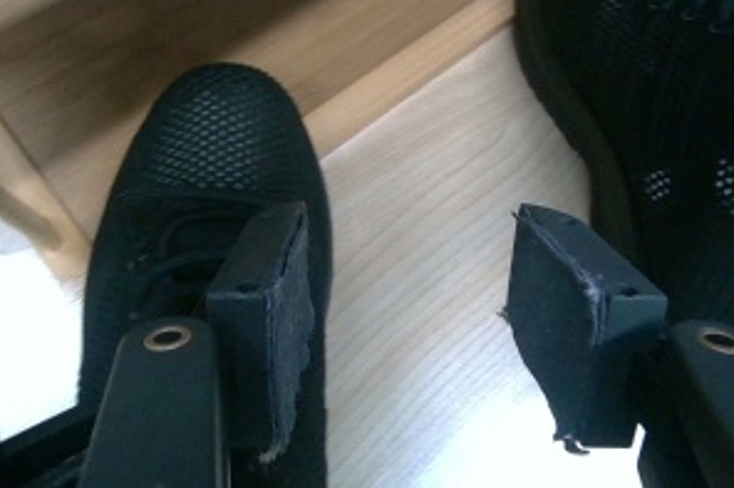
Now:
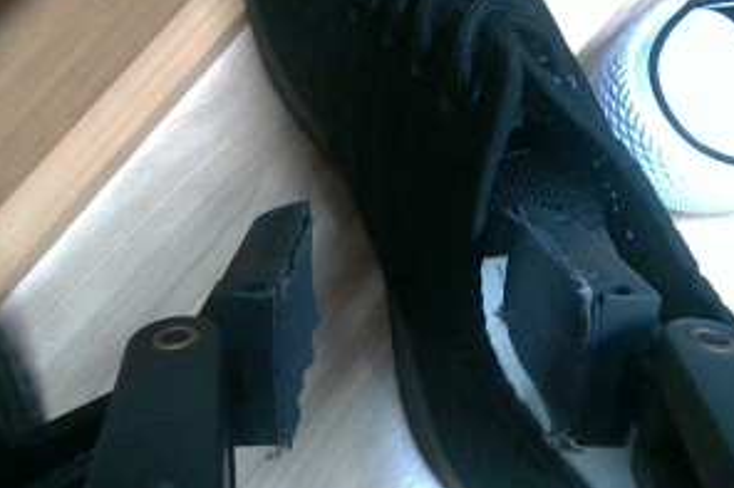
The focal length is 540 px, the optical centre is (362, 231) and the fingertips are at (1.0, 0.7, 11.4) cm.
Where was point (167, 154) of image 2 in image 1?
[440, 97]
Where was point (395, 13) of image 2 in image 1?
[699, 0]
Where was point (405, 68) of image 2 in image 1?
[703, 31]
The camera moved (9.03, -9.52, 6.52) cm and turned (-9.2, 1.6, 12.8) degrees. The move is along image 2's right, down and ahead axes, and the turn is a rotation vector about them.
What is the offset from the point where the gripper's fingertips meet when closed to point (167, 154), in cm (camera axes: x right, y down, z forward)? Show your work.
Same point in image 1: (440, 97)
Lens distortion: small
Corrected for the turn = (440, 97) rotated by (9.2, -1.6, -12.8) degrees = (385, -12)
Shift in x = 385 - 167 = 218 px
Pixels from centre = 385 - 362 = 23 px
Depth = (focal length × move right - pixels from centre × move ahead) / shift = (540 × 9.03 - 23 × 6.52) / 218 = (4876.2 - 149.96) / 218 = 4726.24 / 218 = 21.7 cm
Right of the camera = (x - centre x) × depth / focal length = (167 - 362) × 21.7 / 540 = -7.8 cm
Down from the camera = (y - centre y) × depth / focal length = (154 - 231) × 21.7 / 540 = -3.1 cm
From the fingertips = (right, down, depth) - fingertips = (-7.8, -3.1, 21.7) - (1.0, 0.7, 11.4) = (-8.8, -3.8, 10.3) cm
Between the fingers? no
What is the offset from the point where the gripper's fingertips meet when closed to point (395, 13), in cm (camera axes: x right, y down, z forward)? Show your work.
Same point in image 1: (699, 0)
Lens distortion: small
Corrected for the turn = (699, 0) rotated by (9.2, -1.6, -12.8) degrees = (636, -182)
Shift in x = 636 - 395 = 241 px
Pixels from centre = 636 - 362 = 274 px
Depth = (focal length × move right - pixels from centre × move ahead) / shift = (540 × 9.03 - 274 × 6.52) / 241 = (4876.2 - 1786.48) / 241 = 3089.72 / 241 = 12.8 cm
Right of the camera = (x - centre x) × depth / focal length = (395 - 362) × 12.8 / 540 = 0.8 cm
Down from the camera = (y - centre y) × depth / focal length = (13 - 231) × 12.8 / 540 = -5.2 cm
From the fingertips = (right, down, depth) - fingertips = (0.8, -5.2, 12.8) - (1.0, 0.7, 11.4) = (-0.2, -5.9, 1.4) cm
Between the fingers? no
